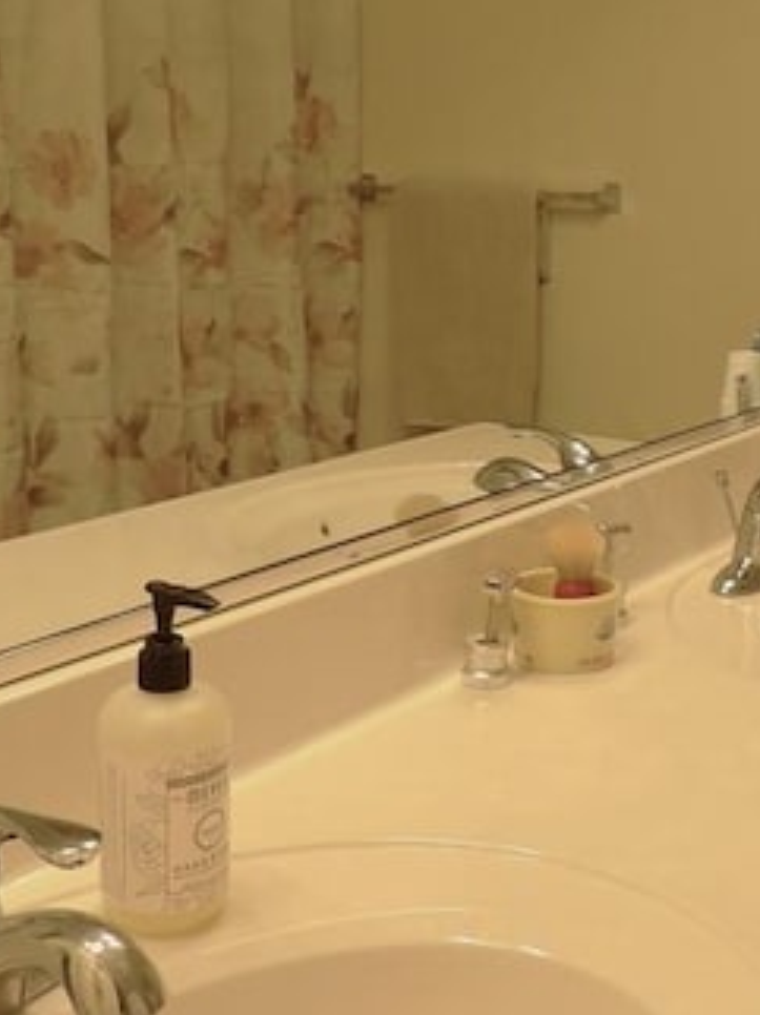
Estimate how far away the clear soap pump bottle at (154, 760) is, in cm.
79.2
